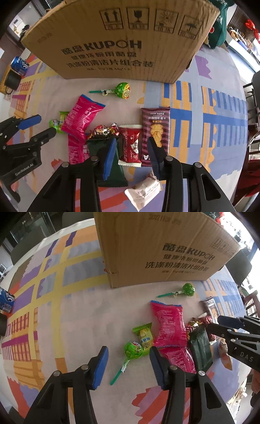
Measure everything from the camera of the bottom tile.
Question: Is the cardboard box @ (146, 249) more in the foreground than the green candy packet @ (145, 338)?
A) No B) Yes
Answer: B)

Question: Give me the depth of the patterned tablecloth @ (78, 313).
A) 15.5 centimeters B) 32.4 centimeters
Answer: A)

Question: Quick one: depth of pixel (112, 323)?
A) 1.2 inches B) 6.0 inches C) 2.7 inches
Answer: B)

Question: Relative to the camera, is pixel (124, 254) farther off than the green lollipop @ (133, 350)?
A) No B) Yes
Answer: A)

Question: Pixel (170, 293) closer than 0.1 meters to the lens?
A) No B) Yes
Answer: A)

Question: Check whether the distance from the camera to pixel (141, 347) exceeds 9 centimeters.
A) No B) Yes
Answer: B)

